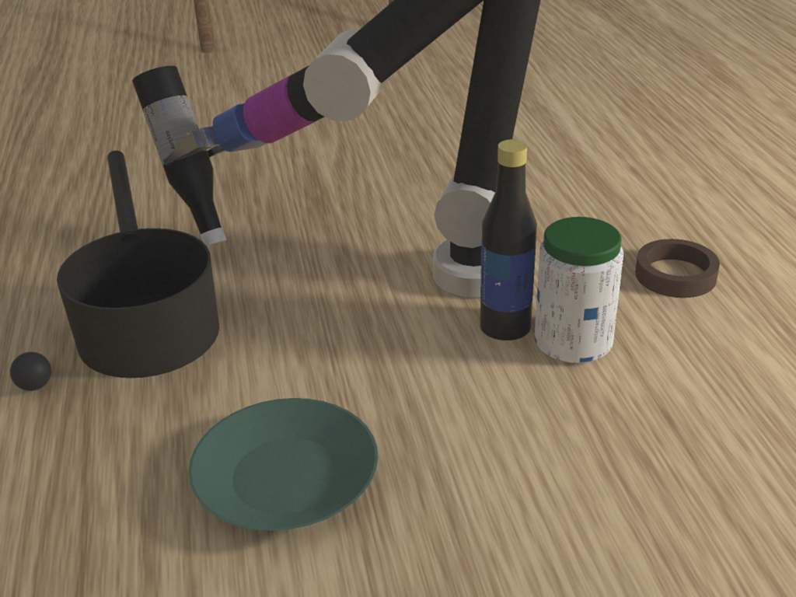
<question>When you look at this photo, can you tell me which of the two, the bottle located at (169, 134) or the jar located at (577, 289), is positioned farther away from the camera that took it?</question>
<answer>Farther: the bottle</answer>
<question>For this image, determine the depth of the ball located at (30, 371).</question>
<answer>About 105.8 cm from the camera.</answer>
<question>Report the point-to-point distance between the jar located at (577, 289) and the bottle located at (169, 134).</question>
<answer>roughly 55.9 cm</answer>
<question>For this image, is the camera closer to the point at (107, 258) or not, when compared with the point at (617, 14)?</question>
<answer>yes</answer>
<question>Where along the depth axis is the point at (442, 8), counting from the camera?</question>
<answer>Depth: 102.0 cm.</answer>
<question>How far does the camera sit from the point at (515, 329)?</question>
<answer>I'd estimate 112.7 cm.</answer>
